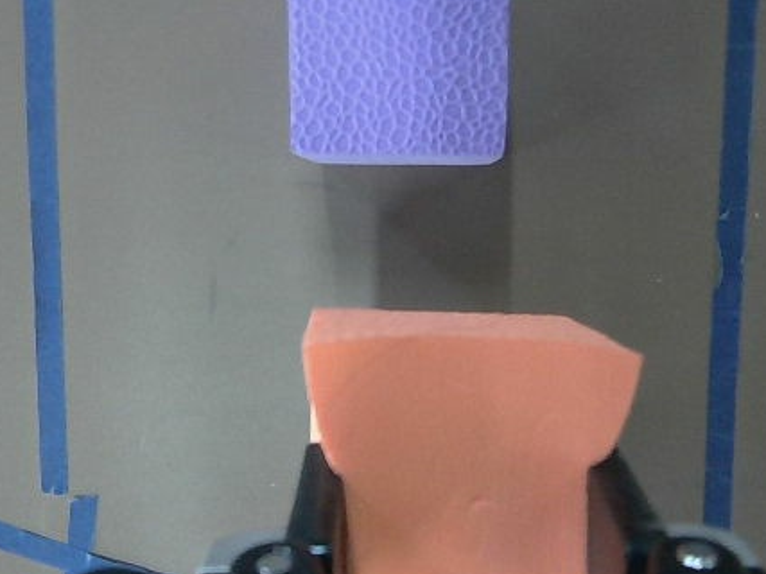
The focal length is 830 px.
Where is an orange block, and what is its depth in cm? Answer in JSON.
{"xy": [472, 431], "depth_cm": 14.2}
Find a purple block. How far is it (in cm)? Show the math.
Pixel: (397, 47)
Edges: (289, 48), (508, 48)
Size in the image = 508 - 289 = 219 px
True size ≈ 5.8 cm
Depth = focal length · true size / size in the image = 830 · 5.8 / 219 = 22.0 cm
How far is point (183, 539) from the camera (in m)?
0.291
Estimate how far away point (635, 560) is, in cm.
11.8
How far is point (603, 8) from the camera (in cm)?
27.7
